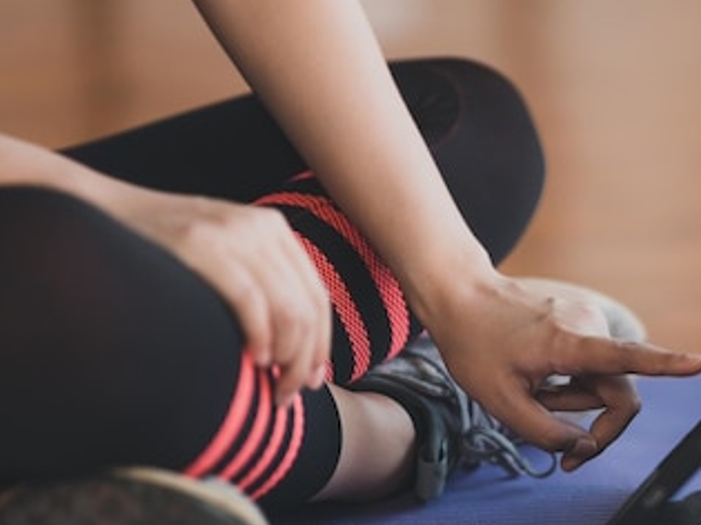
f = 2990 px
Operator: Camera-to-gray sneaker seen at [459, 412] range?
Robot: About 1.74m from the camera.
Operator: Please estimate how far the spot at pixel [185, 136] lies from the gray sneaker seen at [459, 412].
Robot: Close to 0.26m.
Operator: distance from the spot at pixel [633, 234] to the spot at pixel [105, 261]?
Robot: It's about 0.88m.
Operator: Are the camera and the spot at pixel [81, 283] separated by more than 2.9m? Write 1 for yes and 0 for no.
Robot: 0
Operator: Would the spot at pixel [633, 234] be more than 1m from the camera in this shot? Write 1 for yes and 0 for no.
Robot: 1
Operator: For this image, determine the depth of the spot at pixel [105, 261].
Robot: The camera is 1.41m from the spot at pixel [105, 261].
